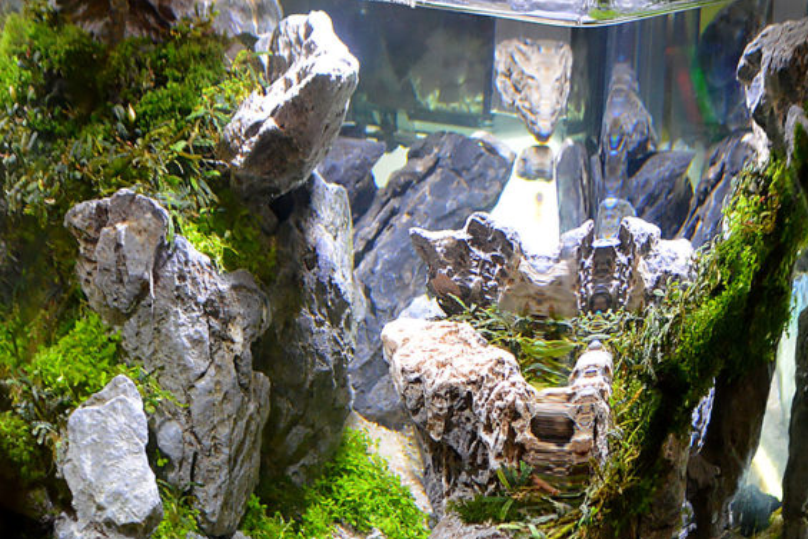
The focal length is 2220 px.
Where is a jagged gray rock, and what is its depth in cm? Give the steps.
Position in the image: (183, 346)
Endpoints: (117, 193), (248, 503)
Apparent span = √((248 − 117)² + (503 − 193)²) = 337 px
Physical span ≈ 13.0 cm
Depth = focal length × physical span / apparent span = 2220 × 13.0 / 337 = 85.6 cm
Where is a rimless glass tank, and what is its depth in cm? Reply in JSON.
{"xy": [418, 332], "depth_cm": 79.3}
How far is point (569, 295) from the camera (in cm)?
75.3
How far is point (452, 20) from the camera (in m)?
0.745
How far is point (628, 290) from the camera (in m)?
0.760
